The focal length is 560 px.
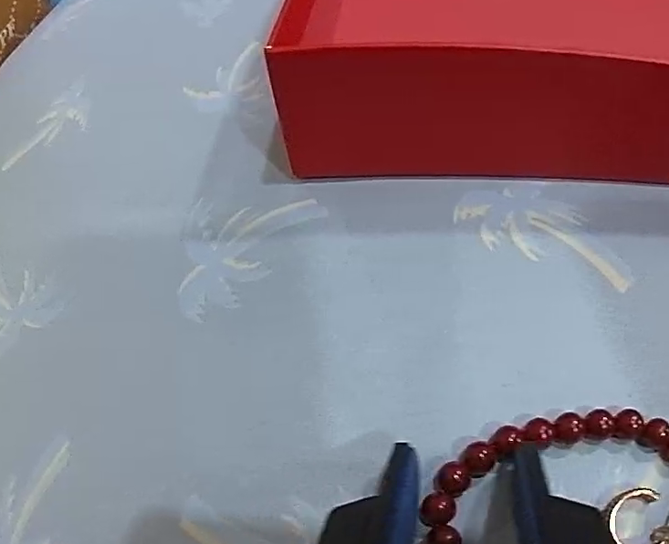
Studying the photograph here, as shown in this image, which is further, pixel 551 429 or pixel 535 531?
pixel 551 429

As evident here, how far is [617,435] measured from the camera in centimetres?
11.7

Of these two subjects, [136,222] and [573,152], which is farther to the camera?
[136,222]

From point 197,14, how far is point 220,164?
122mm

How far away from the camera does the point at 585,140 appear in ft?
0.489

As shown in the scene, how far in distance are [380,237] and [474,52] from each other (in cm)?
5.8

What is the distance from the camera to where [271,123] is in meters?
0.197

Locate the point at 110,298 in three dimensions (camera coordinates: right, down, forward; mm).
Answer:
(-69, 7, 163)

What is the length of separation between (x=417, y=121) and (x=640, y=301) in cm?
8.0

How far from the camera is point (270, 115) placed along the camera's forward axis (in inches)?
7.91

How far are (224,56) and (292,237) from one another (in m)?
0.112

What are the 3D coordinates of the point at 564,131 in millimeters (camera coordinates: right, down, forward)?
(64, -41, 147)

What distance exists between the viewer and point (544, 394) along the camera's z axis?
0.418 feet

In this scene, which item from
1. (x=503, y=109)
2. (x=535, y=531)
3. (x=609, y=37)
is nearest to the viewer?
(x=535, y=531)

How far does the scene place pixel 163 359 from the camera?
0.148 metres

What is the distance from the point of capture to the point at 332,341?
0.144m

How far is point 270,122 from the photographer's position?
0.198 metres
